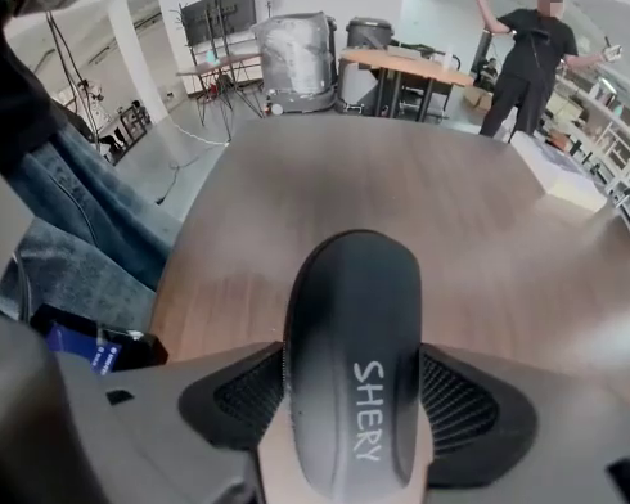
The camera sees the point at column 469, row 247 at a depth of 0.18 meters.
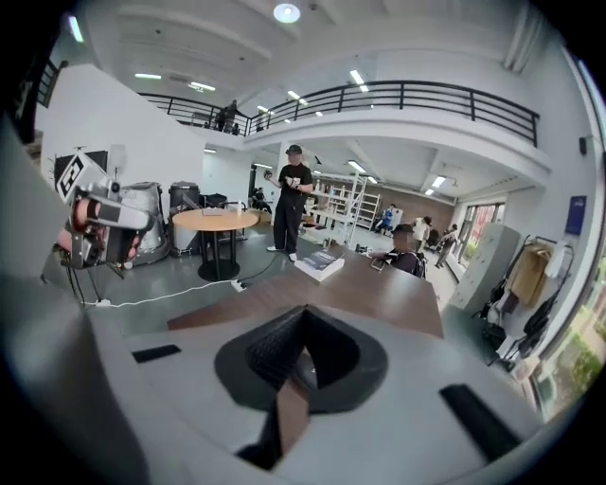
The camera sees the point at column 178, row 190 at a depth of 1.98 meters.
